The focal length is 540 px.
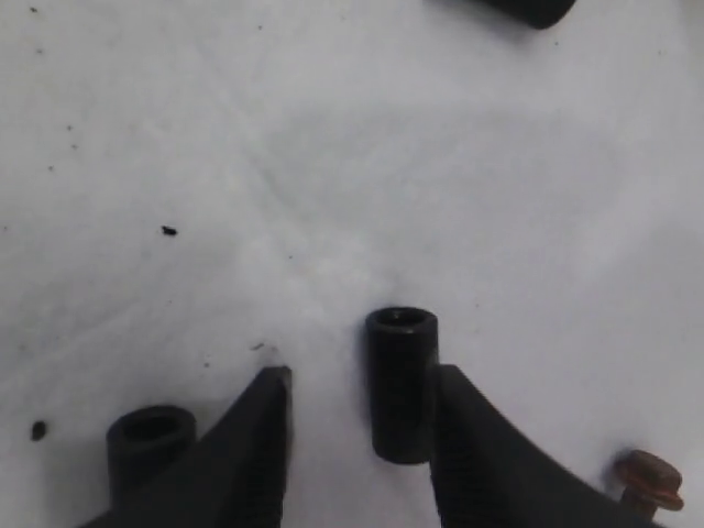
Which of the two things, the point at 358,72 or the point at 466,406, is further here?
the point at 358,72

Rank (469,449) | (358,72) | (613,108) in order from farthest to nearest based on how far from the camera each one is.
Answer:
(613,108)
(358,72)
(469,449)

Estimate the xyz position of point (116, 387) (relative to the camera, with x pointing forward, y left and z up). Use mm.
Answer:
(116, 52, -32)

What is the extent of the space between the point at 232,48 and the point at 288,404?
0.234 ft

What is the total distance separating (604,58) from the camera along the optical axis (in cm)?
14.3

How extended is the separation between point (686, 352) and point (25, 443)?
190 mm

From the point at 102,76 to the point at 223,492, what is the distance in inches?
3.15

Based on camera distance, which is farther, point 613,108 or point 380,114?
point 613,108

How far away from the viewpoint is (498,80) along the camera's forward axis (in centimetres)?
13.3

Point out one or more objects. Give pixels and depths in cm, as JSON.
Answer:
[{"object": "upright black sleeve", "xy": [402, 380], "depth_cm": 12.8}]

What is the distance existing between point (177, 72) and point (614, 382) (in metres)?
0.154

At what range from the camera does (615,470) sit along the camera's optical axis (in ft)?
0.581

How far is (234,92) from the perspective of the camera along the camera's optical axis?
0.113m

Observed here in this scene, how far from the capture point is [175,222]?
0.114 metres

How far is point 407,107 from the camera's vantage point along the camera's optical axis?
127 mm

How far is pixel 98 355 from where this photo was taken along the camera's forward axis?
11.4 cm

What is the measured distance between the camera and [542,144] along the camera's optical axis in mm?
142

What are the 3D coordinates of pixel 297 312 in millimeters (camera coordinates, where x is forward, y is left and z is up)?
(128, 15, -18)
